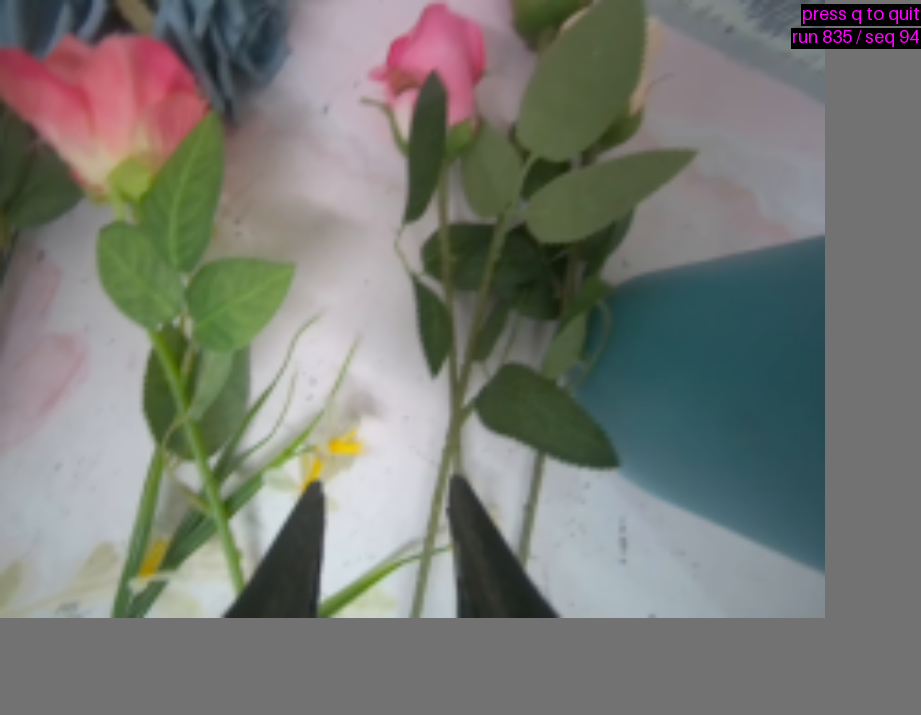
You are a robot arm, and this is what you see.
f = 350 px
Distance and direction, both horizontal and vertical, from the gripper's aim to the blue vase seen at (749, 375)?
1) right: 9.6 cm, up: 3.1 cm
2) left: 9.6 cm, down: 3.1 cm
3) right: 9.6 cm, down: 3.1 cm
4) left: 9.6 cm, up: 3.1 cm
1
